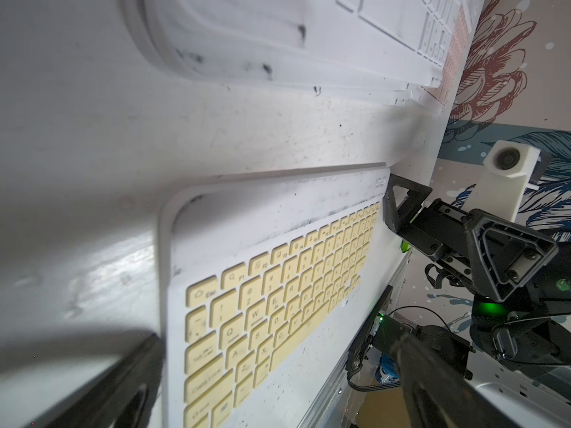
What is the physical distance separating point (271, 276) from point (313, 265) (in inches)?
1.88

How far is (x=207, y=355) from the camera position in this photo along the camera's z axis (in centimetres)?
11.2

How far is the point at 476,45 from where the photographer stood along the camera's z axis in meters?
0.51

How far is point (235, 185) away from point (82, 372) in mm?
77

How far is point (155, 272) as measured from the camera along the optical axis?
0.280ft

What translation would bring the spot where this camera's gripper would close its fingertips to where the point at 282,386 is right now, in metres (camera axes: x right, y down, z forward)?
(0.000, 0.092, 0.116)

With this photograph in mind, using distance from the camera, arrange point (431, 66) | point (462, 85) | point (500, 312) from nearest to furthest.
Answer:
1. point (431, 66)
2. point (500, 312)
3. point (462, 85)

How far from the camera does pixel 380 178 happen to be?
25.3cm

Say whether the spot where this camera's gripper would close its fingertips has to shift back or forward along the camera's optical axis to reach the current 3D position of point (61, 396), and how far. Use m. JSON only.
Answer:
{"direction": "back", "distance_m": 0.023}

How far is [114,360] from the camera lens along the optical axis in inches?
3.26

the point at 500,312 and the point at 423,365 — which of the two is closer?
the point at 423,365

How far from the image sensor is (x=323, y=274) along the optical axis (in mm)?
196

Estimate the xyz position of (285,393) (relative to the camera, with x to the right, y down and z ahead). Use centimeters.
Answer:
(0.0, 15.5, 22.4)

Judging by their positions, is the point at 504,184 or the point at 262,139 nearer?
the point at 262,139

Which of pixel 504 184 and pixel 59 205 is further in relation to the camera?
pixel 504 184

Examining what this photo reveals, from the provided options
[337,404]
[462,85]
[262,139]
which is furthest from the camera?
[462,85]

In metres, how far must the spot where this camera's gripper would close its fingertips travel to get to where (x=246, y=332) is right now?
0.04

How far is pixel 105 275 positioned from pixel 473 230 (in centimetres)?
21.9

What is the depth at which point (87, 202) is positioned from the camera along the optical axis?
0.206 feet

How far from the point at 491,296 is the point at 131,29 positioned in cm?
27.4

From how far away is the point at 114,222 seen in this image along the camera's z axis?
0.07 meters

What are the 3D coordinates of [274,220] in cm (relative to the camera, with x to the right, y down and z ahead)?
(-0.6, 0.3, 12.4)

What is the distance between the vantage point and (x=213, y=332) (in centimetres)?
11.2

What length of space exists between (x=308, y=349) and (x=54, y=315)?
217mm

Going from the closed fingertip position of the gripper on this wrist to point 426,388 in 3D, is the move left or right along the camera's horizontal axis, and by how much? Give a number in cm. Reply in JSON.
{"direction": "right", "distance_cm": 4.8}

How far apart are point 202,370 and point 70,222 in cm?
8.6

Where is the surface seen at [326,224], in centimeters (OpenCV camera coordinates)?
(2.9, 0.7, 17.3)
